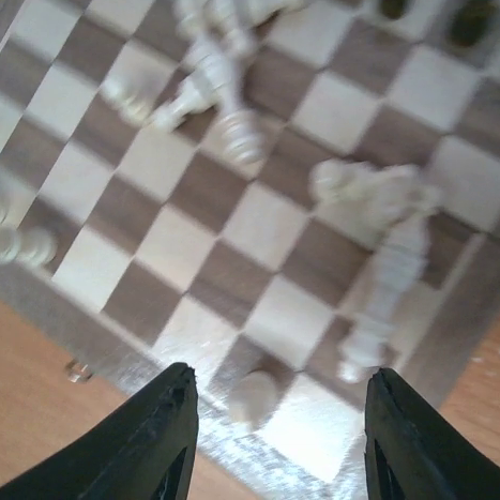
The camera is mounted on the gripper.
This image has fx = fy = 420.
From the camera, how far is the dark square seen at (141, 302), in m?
0.192
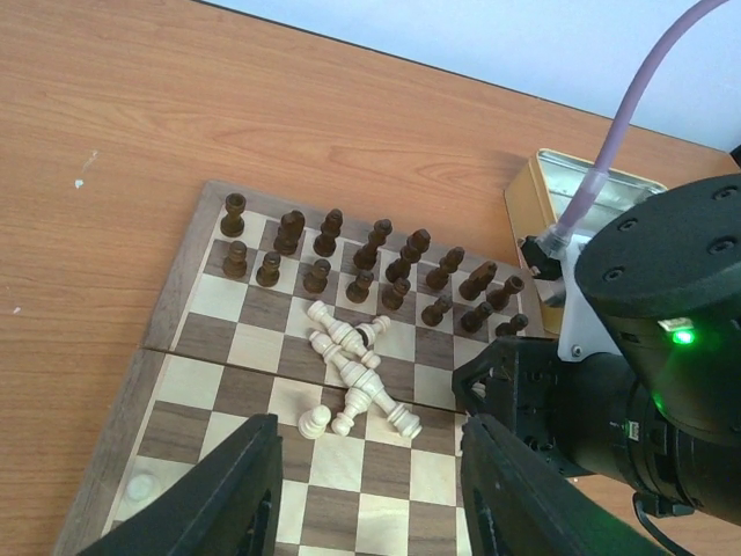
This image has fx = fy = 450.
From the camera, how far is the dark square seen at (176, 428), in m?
0.245
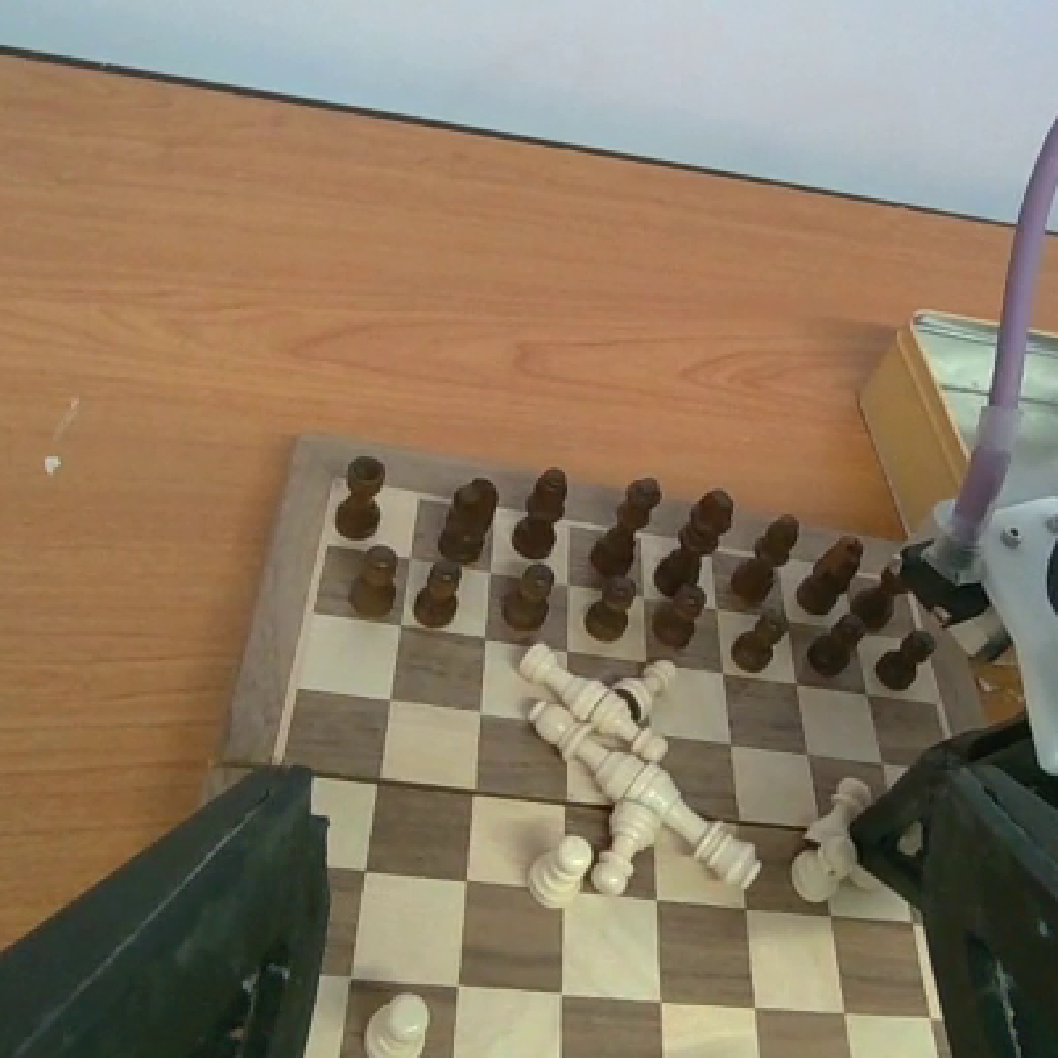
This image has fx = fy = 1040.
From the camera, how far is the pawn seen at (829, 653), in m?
0.401
